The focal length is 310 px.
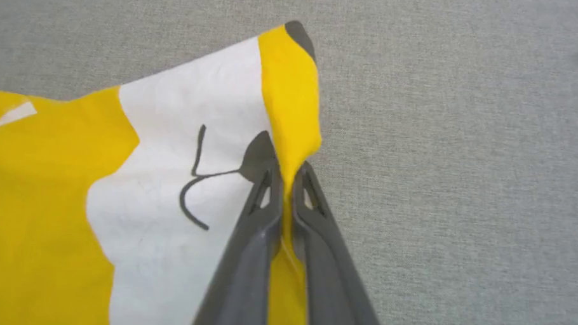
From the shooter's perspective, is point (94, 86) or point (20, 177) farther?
point (94, 86)

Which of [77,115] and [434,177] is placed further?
[434,177]

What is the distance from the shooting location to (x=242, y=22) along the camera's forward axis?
0.21m

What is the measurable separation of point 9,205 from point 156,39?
0.427ft

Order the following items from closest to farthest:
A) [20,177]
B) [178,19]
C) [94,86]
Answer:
[20,177], [94,86], [178,19]

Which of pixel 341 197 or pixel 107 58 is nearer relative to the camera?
pixel 341 197

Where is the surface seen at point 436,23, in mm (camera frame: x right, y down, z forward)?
(106, -100, 223)

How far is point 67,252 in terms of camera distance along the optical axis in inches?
5.50

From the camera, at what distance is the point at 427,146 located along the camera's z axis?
0.611ft

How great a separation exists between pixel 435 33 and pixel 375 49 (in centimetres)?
4.8

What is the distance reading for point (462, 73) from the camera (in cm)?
20.7

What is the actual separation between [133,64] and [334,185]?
5.92 inches

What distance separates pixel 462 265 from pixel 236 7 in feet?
0.70

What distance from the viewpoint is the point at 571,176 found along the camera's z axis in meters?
0.19

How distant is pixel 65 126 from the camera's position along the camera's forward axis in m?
0.16

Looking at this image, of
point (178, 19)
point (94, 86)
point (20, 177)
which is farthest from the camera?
point (178, 19)

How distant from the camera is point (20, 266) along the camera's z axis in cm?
14.1

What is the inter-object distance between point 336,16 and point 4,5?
0.837 feet

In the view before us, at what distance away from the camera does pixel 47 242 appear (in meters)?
0.14

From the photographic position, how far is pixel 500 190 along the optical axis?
0.591 ft

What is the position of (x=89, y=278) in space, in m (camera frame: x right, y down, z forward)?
(-0.087, 0.051, 0.136)

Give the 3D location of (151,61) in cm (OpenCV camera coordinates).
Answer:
(-9.0, -6.6, 19.9)

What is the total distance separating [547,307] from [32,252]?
25.2cm
